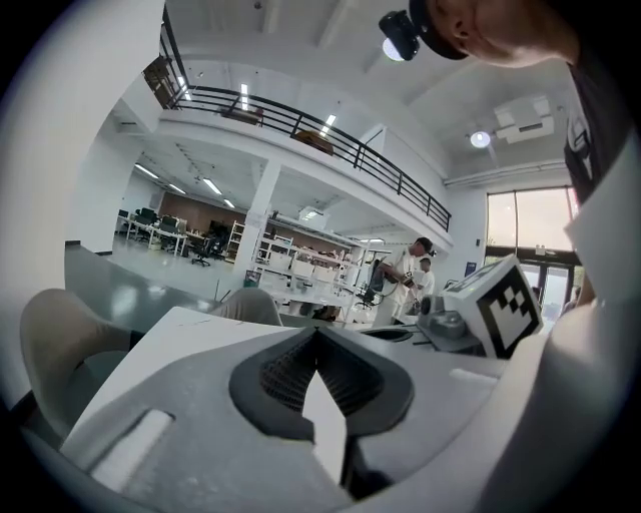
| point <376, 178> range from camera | 3.05 meters |
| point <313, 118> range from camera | 2.40 meters |
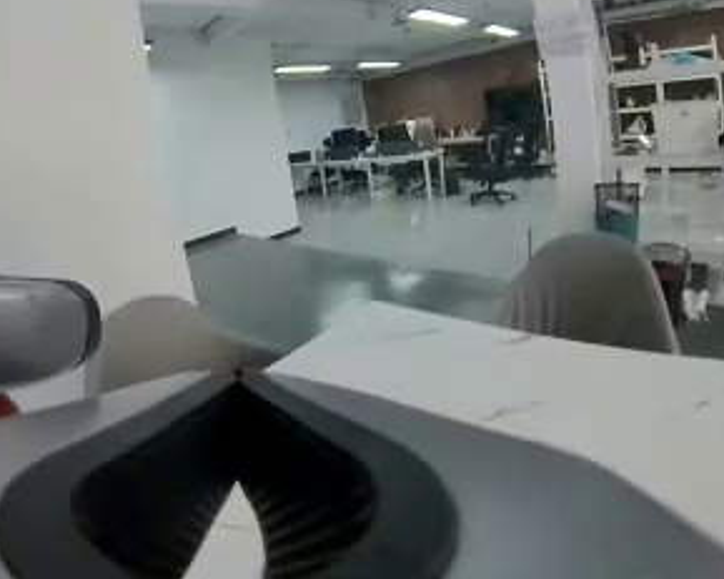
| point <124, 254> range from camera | 1.08 meters |
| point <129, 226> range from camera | 1.08 meters |
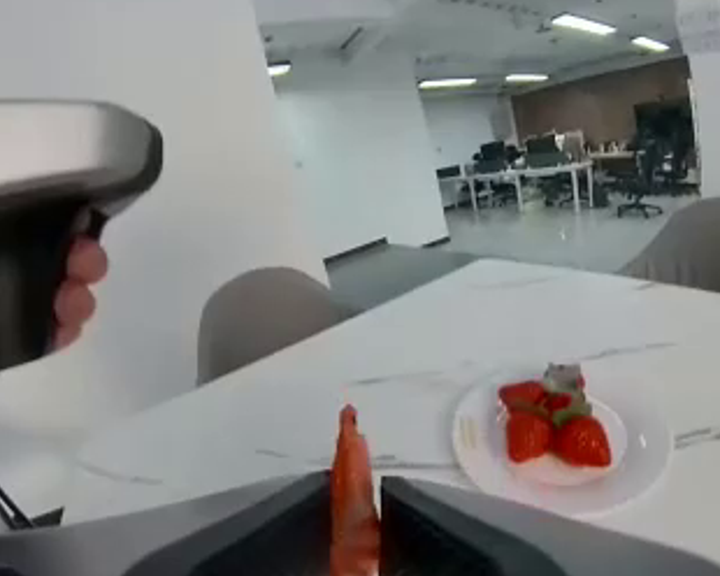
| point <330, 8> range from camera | 2.61 meters |
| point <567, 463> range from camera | 0.19 meters |
